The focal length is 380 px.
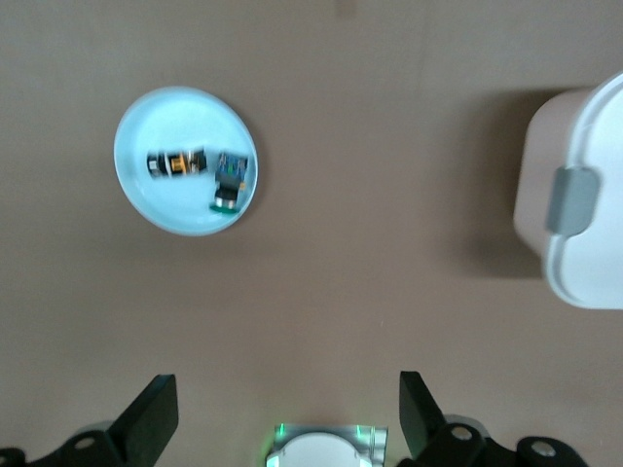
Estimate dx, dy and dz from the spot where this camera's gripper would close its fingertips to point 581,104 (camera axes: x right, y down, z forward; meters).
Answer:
(0.249, -0.181, 0.169)

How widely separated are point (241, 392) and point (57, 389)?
1.037 ft

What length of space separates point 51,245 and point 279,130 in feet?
1.24

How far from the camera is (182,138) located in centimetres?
48.6

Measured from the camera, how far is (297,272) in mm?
549

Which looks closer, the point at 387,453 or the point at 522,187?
the point at 522,187

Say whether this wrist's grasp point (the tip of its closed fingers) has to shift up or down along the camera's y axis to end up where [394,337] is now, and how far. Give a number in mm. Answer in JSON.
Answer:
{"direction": "down", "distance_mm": 91}

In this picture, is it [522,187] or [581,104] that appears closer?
[581,104]

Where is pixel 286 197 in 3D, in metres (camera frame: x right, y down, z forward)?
(-0.038, -0.055, 0.511)

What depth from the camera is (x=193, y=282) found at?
1.835 ft

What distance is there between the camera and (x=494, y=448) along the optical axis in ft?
0.34

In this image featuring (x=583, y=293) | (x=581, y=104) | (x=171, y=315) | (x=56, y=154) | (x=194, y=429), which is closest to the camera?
(x=581, y=104)

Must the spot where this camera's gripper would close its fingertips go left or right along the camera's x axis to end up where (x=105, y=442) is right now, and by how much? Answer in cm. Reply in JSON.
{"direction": "left", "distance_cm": 4.8}

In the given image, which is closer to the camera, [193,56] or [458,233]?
[193,56]

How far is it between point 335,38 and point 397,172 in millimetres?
180

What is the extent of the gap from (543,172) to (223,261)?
0.42m

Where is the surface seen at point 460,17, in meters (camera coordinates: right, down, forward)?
(0.169, -0.255, 0.431)

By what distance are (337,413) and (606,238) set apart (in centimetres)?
47.3

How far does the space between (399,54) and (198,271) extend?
397mm

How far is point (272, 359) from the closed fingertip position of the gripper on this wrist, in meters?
0.46

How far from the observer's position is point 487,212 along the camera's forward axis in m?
0.51

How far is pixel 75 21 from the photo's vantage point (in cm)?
44.5

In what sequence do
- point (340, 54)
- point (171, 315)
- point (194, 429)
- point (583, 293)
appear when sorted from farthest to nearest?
point (194, 429) > point (171, 315) > point (340, 54) > point (583, 293)

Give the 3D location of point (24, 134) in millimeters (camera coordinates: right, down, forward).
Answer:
(-381, -136, 492)

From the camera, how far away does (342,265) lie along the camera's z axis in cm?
54.3

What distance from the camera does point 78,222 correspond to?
53.2 cm

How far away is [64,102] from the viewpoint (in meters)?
0.48
